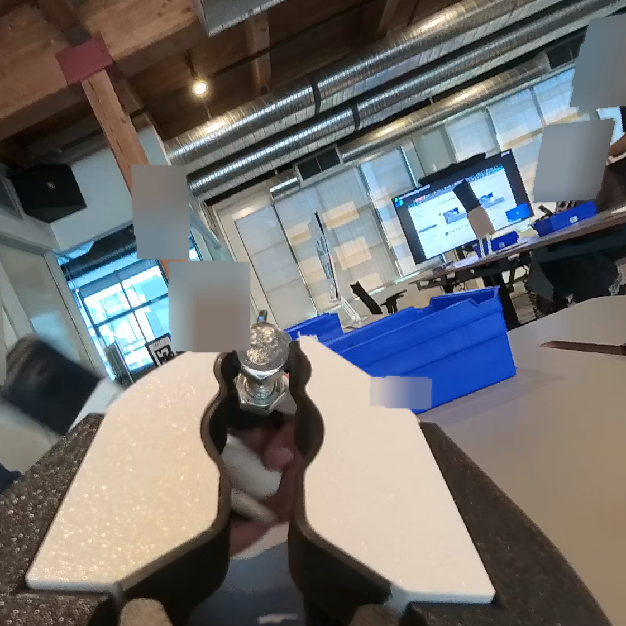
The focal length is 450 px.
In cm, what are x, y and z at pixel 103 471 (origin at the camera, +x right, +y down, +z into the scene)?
(-3.8, 2.9, 7.3)

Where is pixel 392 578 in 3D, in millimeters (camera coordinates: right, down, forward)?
(11, 39, 62)

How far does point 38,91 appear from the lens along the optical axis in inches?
118.69

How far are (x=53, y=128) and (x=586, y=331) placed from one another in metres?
4.72

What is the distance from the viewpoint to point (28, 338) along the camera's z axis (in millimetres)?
229

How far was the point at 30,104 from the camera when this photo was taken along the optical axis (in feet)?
9.88

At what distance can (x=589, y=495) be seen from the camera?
268 millimetres

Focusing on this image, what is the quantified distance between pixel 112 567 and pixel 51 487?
0.02 metres

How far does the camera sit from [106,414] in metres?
0.09

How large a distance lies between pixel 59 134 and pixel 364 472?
16.605 feet

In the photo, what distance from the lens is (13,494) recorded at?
6.6cm

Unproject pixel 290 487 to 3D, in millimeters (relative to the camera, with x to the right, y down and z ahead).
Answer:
(-14, 98, 237)

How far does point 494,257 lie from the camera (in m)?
3.33

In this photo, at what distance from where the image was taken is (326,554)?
0.214 feet

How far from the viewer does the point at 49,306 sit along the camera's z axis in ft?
12.39
